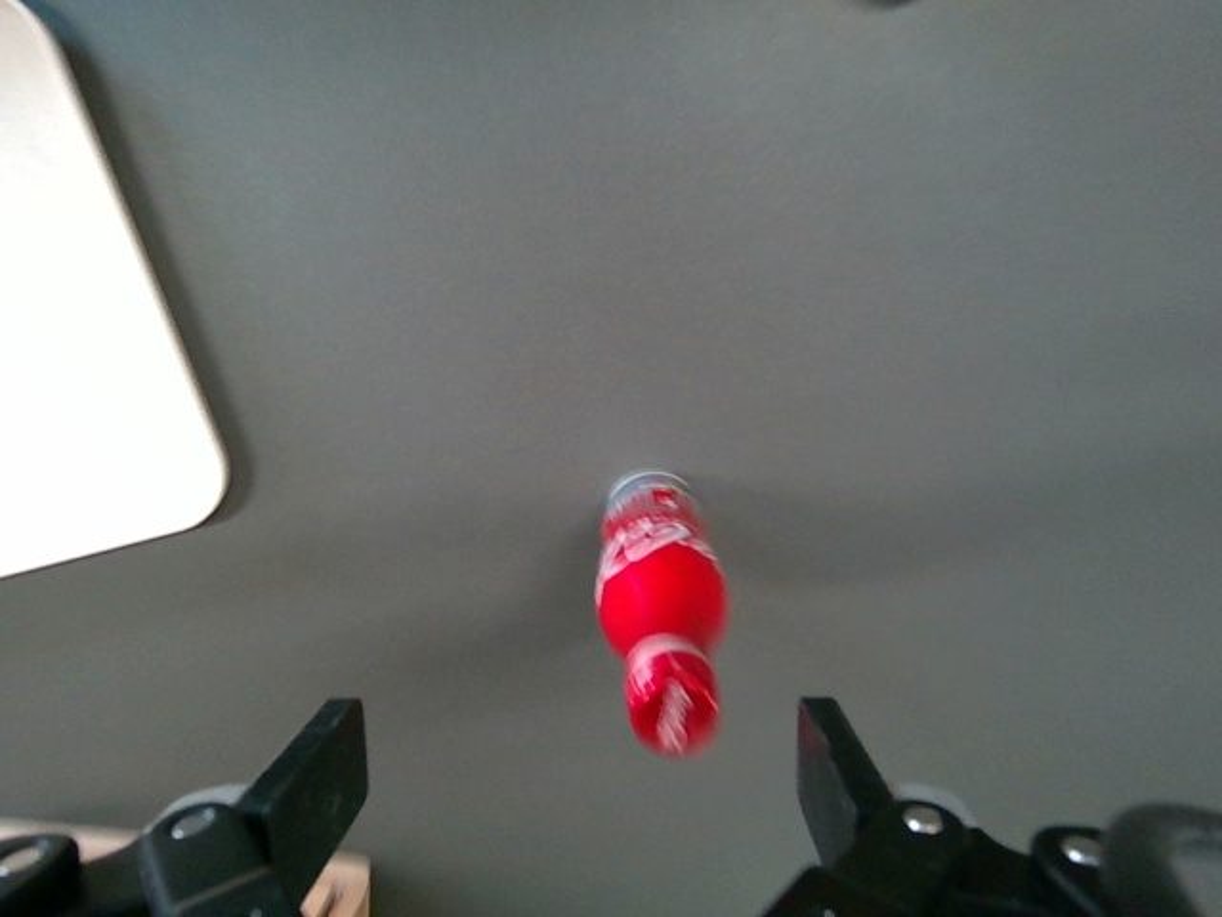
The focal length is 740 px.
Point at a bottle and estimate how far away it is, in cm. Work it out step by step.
Position in the image: (657, 608)
Edge pixels: (601, 632), (725, 593)
Size in the image = √((725 - 601)² + (632 - 593)²) = 130 px
Actual size ≈ 4.8 cm
Distance from the camera = focal length × actual size / size in the image = 740 × 4.8 / 130 = 27.3 cm
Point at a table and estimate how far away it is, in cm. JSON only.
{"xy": [762, 249], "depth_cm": 36.0}
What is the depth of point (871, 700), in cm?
41.8
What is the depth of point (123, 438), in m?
0.374
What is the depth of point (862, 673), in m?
0.414
